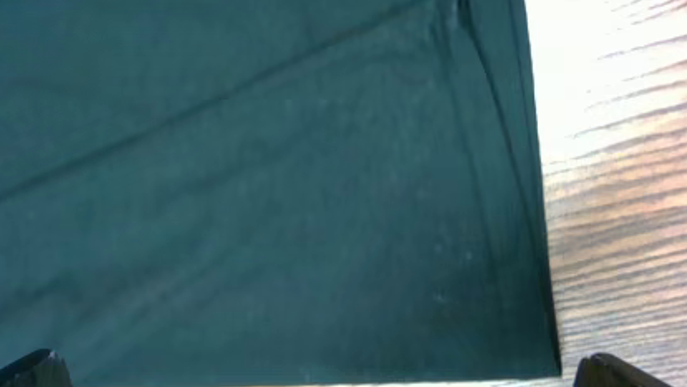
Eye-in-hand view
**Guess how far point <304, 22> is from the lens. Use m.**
0.261 m

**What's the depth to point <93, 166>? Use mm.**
307 mm

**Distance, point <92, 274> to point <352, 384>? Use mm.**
167 mm

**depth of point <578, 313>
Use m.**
0.237 m

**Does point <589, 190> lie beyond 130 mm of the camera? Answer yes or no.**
yes

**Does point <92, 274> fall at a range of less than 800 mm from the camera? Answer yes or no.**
yes

